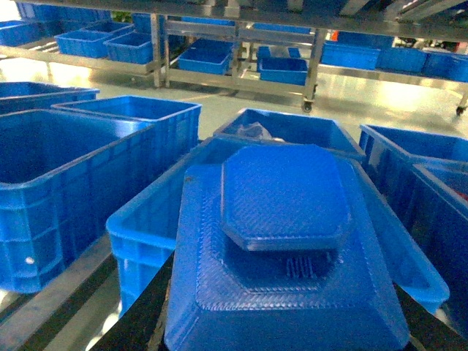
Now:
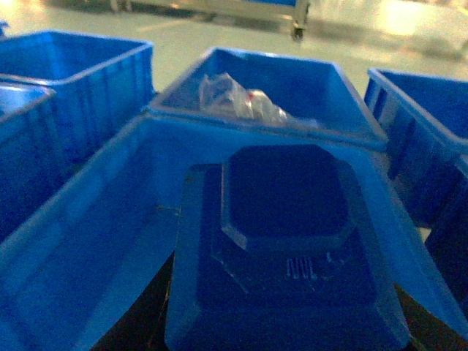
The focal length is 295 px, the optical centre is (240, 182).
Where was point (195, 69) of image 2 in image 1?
[233, 121]
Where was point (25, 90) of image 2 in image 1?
[136, 123]
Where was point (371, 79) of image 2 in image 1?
[363, 130]
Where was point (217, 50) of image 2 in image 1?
[247, 109]
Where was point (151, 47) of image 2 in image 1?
[200, 107]
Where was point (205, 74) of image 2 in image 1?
[241, 124]
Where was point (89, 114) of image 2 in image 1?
[164, 144]
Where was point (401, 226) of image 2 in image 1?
[366, 184]
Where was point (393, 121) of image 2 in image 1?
[377, 155]
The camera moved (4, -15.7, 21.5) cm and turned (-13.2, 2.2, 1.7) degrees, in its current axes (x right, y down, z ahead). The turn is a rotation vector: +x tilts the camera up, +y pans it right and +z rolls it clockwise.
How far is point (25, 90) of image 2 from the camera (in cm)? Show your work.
In image 1: (136, 123)
Lens distortion: small
Without the rotation = (136, 123) rotated by (13.2, -2.2, -1.7) degrees = (111, 50)
Shift in x = 111 - 25 = 86 px
Pixels from centre = 111 - 240 = -129 px
Depth = (focal length · move right - pixels from centre · move ahead) / shift = (295 · 4 - (-129) · 21.5) / 86 = (1180 - (-2773.5)) / 86 = 3953.5 / 86 = 46.0 cm
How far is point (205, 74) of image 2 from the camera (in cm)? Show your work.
In image 1: (241, 124)
Lens distortion: small
Without the rotation = (241, 124) rotated by (13.2, -2.2, -1.7) degrees = (226, 49)
Shift in y = 49 - 74 = -25 px
Pixels from centre = 49 - 182 = -133 px
Depth = (focal length · move down - pixels from centre · move ahead) / shift = (295 · (-15.7) - (-133) · 21.5) / (-25) = (-4631.5 - (-2859.5)) / (-25) = -1772 / (-25) = 70.9 cm
